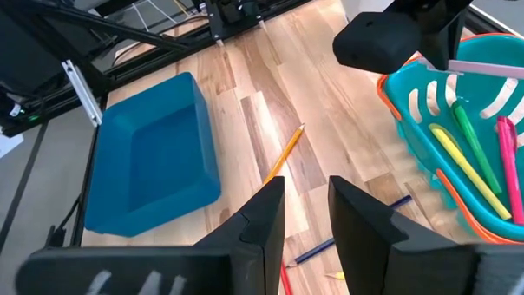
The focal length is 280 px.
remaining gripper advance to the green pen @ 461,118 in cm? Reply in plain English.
Moving straight along its axis, the tool tip reaches the level of the green pen @ 461,118 after 26.2 cm.
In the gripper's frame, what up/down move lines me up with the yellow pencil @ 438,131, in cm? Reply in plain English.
For the arm to point straight at the yellow pencil @ 438,131, its up/down shift in the gripper's frame is 6.6 cm down.
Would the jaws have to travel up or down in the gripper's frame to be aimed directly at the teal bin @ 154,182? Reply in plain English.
In the gripper's own frame, the vertical direction toward the teal bin @ 154,182 is down.
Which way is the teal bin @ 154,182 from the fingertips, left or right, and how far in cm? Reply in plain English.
I need to move sideways to line up with the teal bin @ 154,182, and the move is 23.3 cm left.
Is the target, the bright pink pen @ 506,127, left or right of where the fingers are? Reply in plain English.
From the hand's current position, the bright pink pen @ 506,127 is to the right.
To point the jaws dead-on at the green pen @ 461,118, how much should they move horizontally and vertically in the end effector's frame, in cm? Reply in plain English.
Aligning the claw with the green pen @ 461,118 in the gripper's own frame takes 22.7 cm right and 4.9 cm down.
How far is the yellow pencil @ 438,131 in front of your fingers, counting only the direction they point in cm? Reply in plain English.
The gripper's remaining advance to be level with the yellow pencil @ 438,131 is 25.7 cm.
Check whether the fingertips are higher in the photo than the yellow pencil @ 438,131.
No.
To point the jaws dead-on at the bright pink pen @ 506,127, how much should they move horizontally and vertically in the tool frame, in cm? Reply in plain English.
Aligning the claw with the bright pink pen @ 506,127 in the gripper's own frame takes 26.5 cm right and 5.2 cm down.
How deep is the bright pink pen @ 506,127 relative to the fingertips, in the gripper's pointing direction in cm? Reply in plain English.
Measured along the approach axis, the fingertips are short of the bright pink pen @ 506,127 by 23.3 cm.
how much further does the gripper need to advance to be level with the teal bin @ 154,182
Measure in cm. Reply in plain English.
Counting only the direction the gripper points, the teal bin @ 154,182 is ahead of the jaw tips by 33.1 cm.
